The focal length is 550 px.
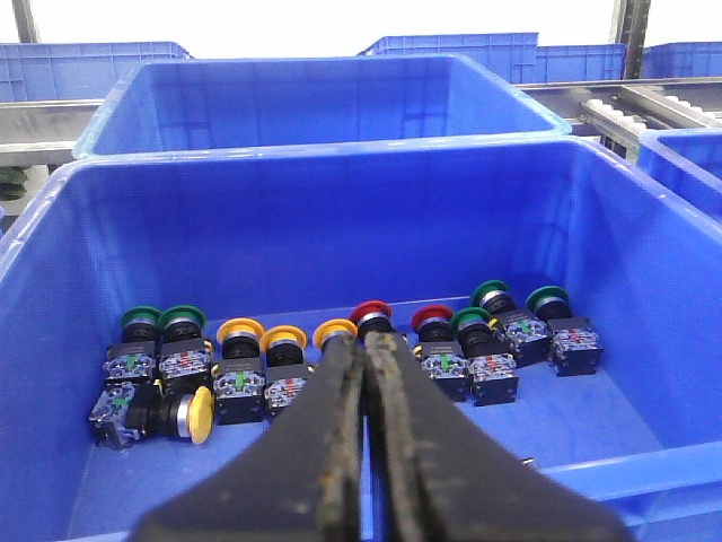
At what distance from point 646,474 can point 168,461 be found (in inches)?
11.54

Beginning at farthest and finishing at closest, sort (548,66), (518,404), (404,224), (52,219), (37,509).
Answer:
(548,66), (404,224), (518,404), (52,219), (37,509)

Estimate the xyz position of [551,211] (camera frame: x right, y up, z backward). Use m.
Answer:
(0.168, 0.033, -0.494)

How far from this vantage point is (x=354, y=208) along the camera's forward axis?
0.459 m

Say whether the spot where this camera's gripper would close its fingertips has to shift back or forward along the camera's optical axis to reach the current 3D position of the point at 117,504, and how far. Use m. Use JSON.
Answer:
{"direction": "forward", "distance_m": 0.233}

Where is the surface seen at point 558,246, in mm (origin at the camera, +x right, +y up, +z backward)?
(177, 2, -502)

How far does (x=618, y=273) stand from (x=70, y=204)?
405 millimetres

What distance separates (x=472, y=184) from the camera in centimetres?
46.7

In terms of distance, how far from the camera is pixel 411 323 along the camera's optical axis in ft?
1.632

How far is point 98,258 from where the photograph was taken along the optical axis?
42.8 centimetres

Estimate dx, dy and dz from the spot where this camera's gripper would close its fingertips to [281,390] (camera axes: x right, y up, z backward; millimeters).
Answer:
(-57, -68, -282)

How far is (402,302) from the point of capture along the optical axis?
0.519m

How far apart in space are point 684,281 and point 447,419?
346mm

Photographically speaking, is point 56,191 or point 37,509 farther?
point 56,191

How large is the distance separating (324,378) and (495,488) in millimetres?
37

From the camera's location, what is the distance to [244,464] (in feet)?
0.221

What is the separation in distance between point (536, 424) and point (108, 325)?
33.6 centimetres

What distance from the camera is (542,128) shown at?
1.657ft

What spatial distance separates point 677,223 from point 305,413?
0.358m

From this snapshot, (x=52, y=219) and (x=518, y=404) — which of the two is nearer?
(x=52, y=219)

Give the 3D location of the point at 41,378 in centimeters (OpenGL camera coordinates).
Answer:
(-18.4, -7.5, -32.2)

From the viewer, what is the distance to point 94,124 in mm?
484

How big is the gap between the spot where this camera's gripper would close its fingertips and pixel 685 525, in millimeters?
210

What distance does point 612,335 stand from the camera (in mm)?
444

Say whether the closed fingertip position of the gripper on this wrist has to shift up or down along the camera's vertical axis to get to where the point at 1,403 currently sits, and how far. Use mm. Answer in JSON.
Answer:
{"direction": "down", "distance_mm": 44}

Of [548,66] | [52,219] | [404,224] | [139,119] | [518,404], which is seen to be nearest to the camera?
[52,219]

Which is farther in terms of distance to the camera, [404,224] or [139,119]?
[139,119]
